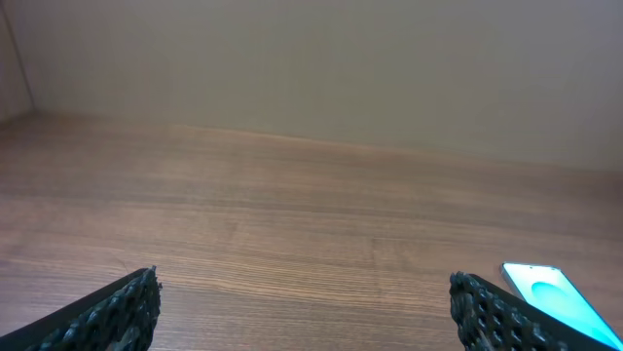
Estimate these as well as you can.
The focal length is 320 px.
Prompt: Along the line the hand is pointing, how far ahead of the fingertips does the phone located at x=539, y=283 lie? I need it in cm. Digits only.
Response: 18.5

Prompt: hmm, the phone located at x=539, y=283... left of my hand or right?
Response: right

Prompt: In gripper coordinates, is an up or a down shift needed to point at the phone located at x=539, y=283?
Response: down

